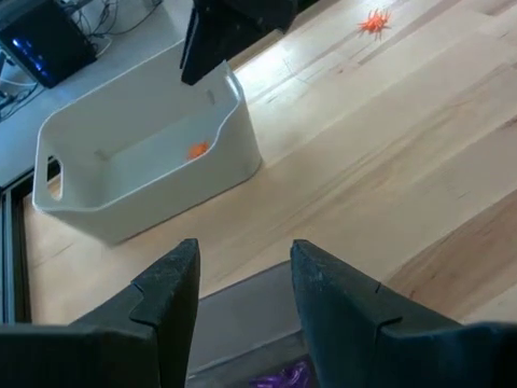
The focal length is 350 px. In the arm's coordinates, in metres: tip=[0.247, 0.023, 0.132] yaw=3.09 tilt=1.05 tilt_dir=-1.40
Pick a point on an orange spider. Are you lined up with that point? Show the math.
Orange spider: pixel (373, 25)
Going straight down, the gripper lands at: (316, 360)
Error right in the picture ≈ 0.118 m
Error up in the picture ≈ 0.322 m
Picture right, in the arm's axes = (cos(yaw), sin(yaw)) = (cos(3.09), sin(3.09)) = (-0.999, 0.052)
Picture up, in the arm's axes = (-sin(yaw), cos(yaw)) = (-0.052, -0.999)
Move = error right * picture right + error up * picture up = 0.118 * (-0.999, 0.052) + 0.322 * (-0.052, -0.999) = (-0.135, -0.316) m
Target = tip + move = (0.247, 0.023) + (-0.135, -0.316) = (0.112, -0.293) m
Length of the move = sqrt((-0.135)^2 + (-0.316)^2) = 0.344 m
Lined up (within 0.02 m)? 0.344 >= 0.02, so no
